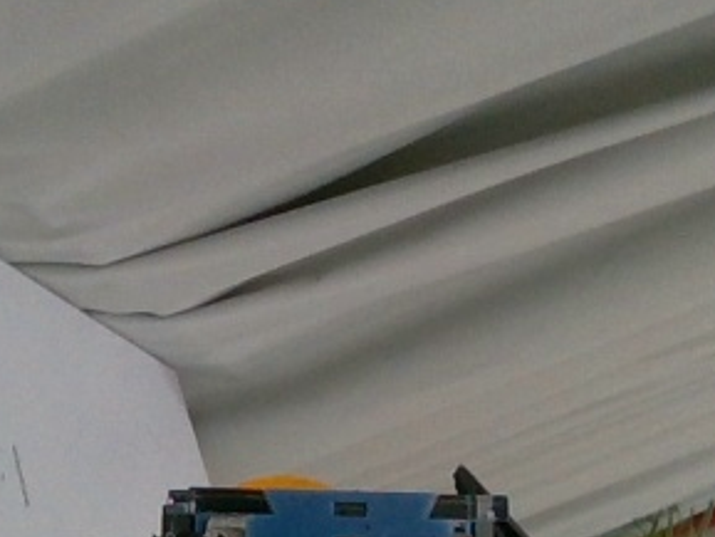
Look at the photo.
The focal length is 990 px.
(1) Where along the depth axis is the point at (577, 226), counting from the camera, in mm?
Solution: roughly 806 mm
(2) Tell me the distance from the viewpoint to the point at (567, 35). (Unit: mm)
Solution: roughly 587 mm
(3) the depth at the point at (350, 305), in mm?
Solution: roughly 844 mm
(4) does the point at (364, 337) exceed 2000 mm in distance from the camera
Return a boolean.
Solution: false
(5) Give me the range from the camera to the point at (33, 503). (Unit: mm)
Solution: roughly 554 mm
